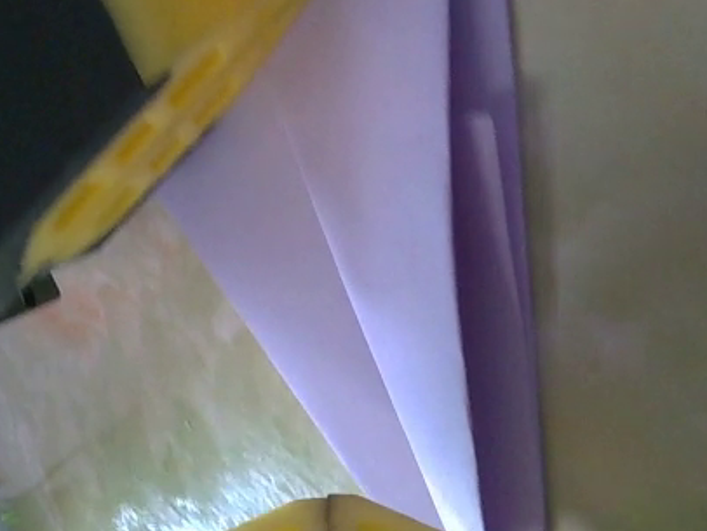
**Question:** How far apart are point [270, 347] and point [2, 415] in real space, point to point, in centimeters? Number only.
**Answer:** 19.8

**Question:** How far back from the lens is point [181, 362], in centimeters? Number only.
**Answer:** 15.9

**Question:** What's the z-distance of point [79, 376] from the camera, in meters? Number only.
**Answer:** 0.206

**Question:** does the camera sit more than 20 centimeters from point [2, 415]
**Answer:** Yes.

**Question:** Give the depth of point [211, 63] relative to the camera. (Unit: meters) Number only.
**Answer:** 0.087

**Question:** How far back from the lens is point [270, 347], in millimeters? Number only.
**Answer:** 134

